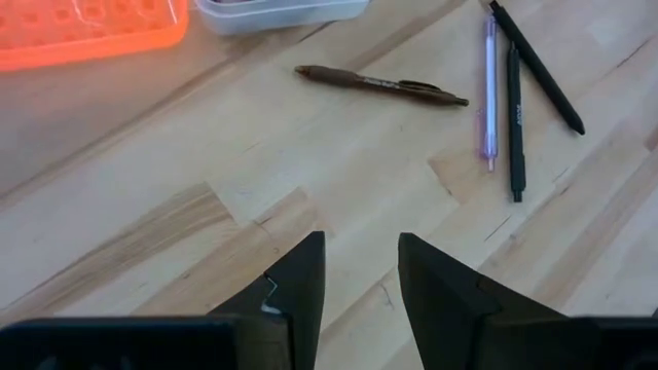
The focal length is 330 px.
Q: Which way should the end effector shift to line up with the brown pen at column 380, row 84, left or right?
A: right
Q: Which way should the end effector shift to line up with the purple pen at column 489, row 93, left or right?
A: right
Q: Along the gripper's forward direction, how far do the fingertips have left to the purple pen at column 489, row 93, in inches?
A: 7.9 in
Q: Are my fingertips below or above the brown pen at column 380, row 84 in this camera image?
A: below
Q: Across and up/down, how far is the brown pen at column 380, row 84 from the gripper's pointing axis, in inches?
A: right by 1.1 in; up by 1.7 in
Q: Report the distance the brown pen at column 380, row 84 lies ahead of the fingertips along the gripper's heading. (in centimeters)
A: 18.1 cm
